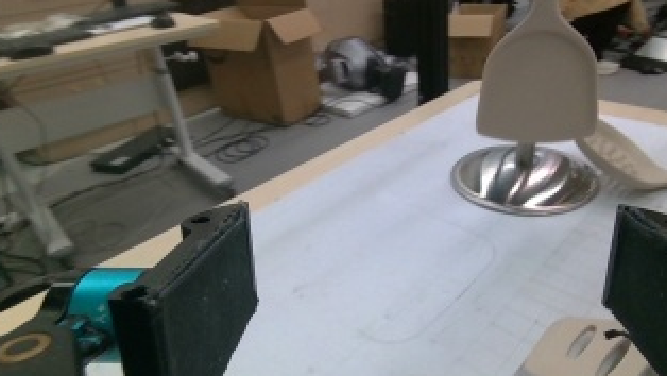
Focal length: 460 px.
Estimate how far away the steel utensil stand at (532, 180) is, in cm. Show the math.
Actual span ≈ 14.4 cm
Edges: (451, 180), (595, 180)
Span in pixels = 595 − 451 = 144 px
Depth = focal length × actual span / span in pixels = 460 × 14.4 / 144 = 46.0 cm
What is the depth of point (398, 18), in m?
2.96
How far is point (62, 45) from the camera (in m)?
1.31
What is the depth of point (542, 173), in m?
0.47
